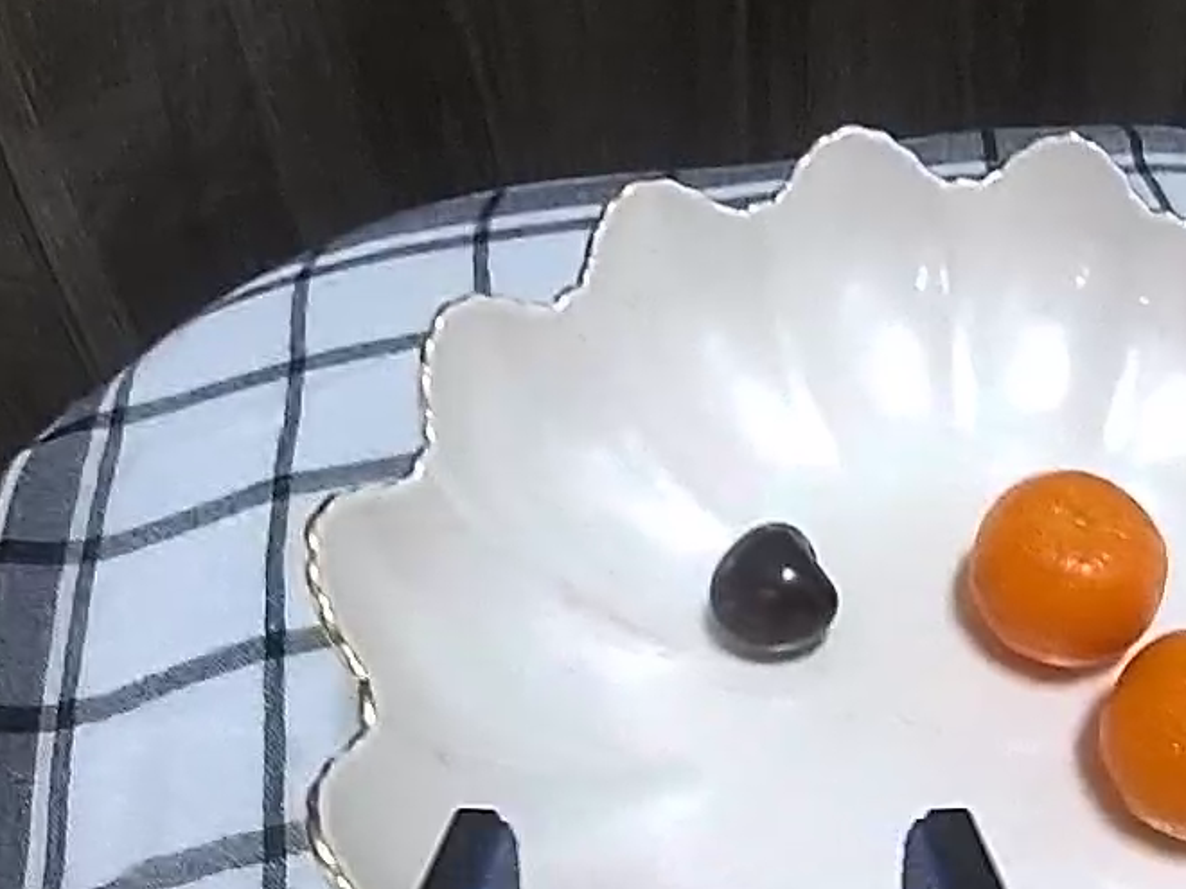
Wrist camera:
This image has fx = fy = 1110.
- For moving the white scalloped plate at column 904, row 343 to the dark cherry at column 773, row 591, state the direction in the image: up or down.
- down
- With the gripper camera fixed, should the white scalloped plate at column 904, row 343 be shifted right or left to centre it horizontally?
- left
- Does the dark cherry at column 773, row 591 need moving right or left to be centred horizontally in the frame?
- left
